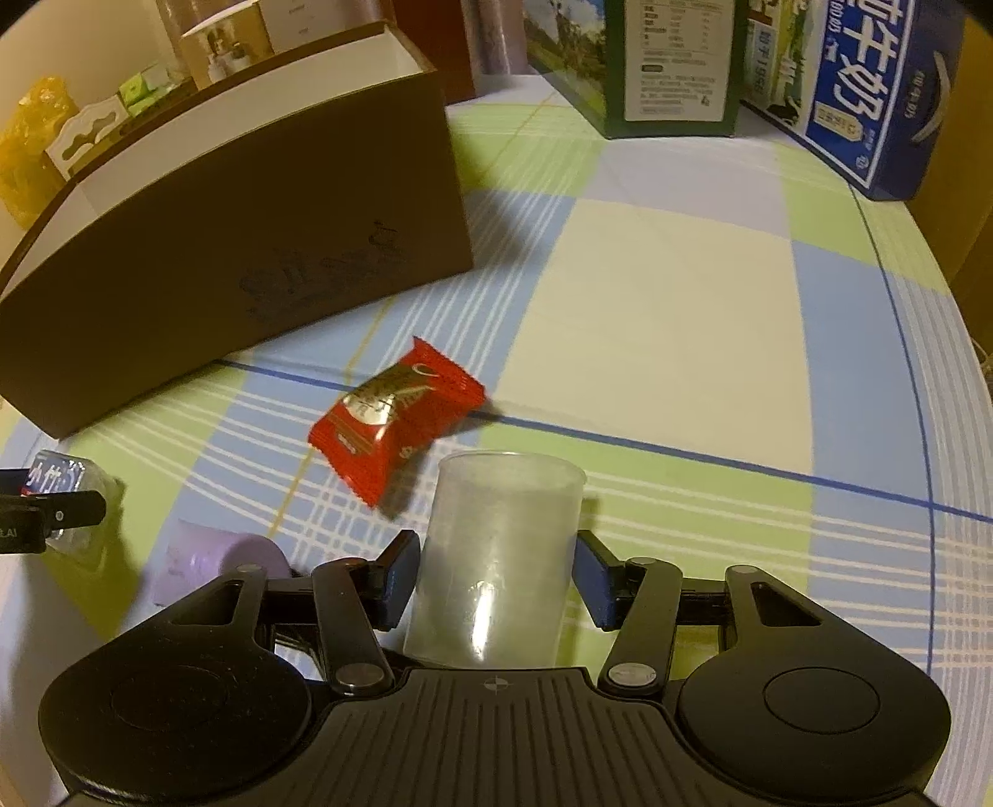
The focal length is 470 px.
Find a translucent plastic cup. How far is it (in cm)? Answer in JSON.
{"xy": [500, 559], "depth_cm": 12.0}
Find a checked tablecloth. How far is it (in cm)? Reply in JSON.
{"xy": [683, 297], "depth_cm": 22.4}
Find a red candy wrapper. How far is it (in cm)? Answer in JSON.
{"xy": [398, 421], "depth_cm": 18.0}
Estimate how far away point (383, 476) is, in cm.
17.4
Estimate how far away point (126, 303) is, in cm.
18.3
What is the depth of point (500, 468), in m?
0.132
